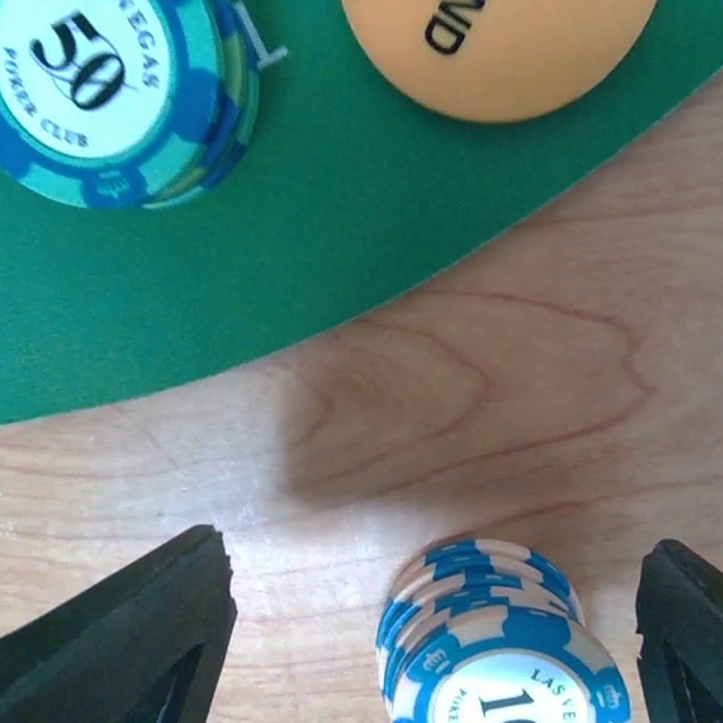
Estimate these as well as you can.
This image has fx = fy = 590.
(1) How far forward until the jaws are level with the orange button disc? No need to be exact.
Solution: approximately 0.03 m
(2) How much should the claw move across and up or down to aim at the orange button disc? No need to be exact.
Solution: right: 0.01 m, up: 0.07 m
